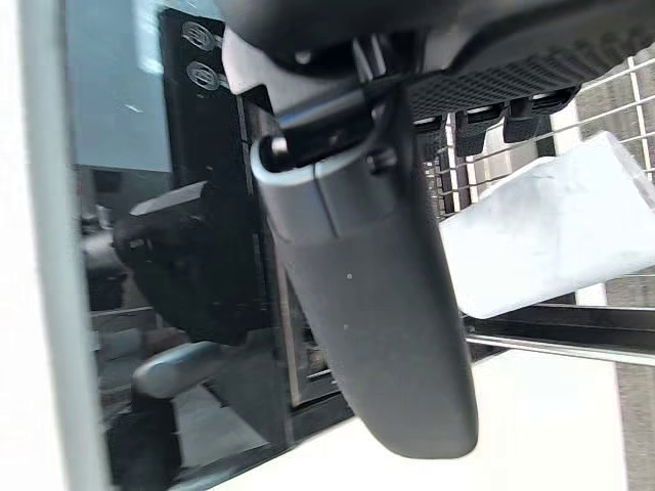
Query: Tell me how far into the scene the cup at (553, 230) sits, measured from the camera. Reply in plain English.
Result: The cup at (553, 230) sits 139 mm from the camera.
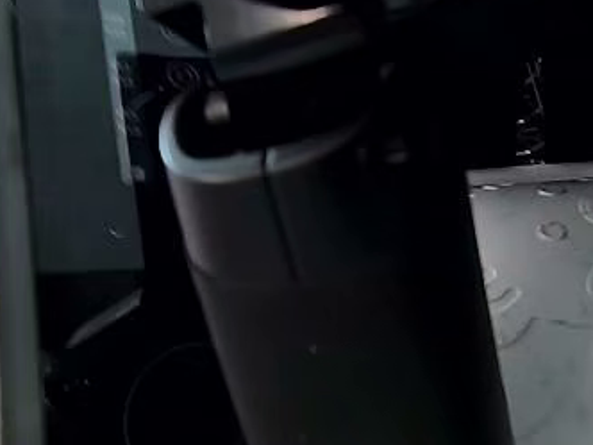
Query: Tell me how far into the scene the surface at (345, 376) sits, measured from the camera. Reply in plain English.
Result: The surface at (345, 376) sits 55 mm from the camera.
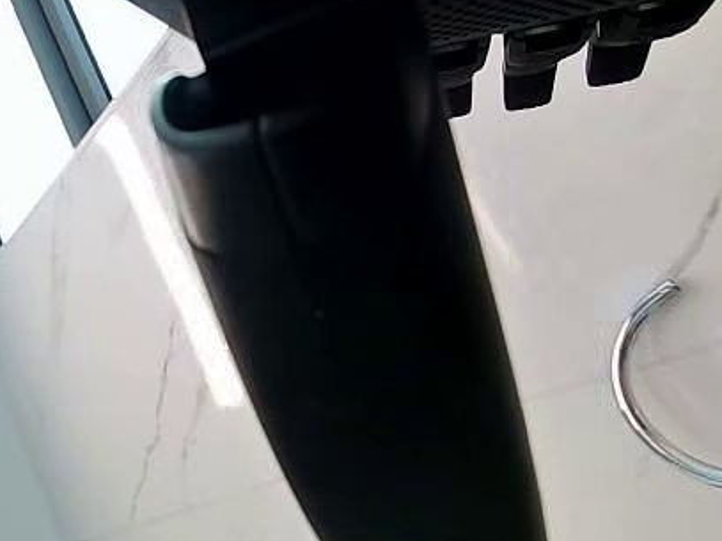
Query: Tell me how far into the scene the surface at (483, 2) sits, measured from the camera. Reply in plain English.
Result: The surface at (483, 2) sits 69 mm from the camera.
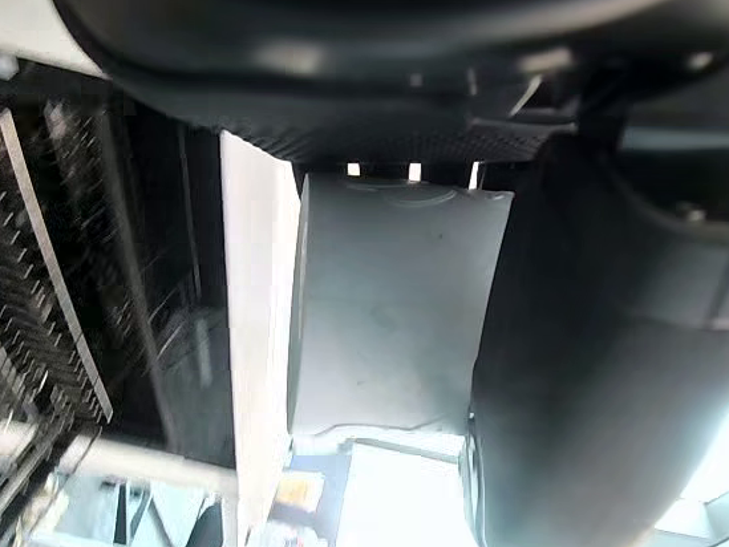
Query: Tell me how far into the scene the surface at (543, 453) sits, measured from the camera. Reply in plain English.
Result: The surface at (543, 453) sits 53 mm from the camera.
